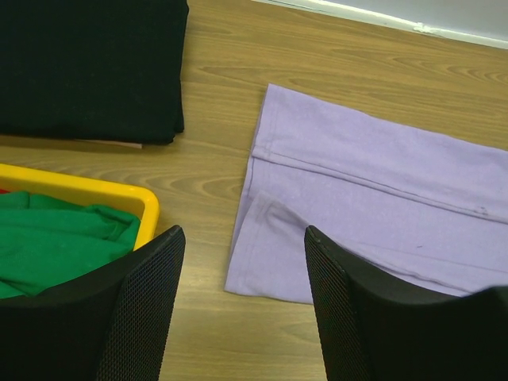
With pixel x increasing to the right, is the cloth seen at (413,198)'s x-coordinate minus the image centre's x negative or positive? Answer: positive
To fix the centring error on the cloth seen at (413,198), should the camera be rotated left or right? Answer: right
